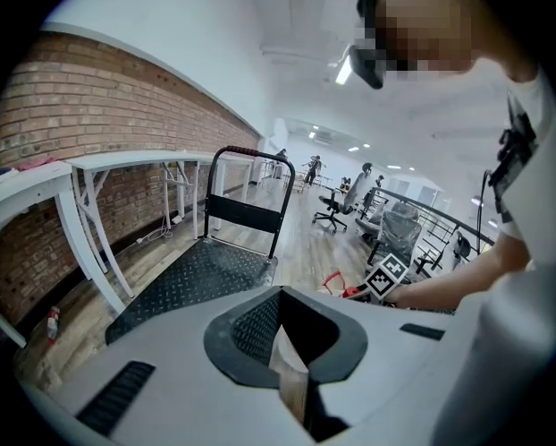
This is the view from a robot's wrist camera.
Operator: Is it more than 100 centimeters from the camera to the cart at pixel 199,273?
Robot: no
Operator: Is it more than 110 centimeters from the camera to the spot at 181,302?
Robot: no
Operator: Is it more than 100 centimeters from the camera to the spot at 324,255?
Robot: yes
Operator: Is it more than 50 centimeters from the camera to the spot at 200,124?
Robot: yes
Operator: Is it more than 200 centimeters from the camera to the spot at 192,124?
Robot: no
